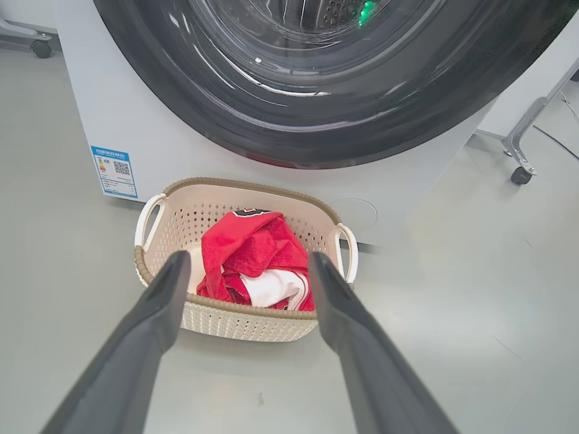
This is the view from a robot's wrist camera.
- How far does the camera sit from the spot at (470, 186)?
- around 1061 mm
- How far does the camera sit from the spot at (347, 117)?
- around 372 mm
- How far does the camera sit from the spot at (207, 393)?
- around 361 mm
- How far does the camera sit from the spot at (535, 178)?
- around 1227 mm
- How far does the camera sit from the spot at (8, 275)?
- around 343 mm
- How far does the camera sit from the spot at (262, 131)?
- around 387 mm
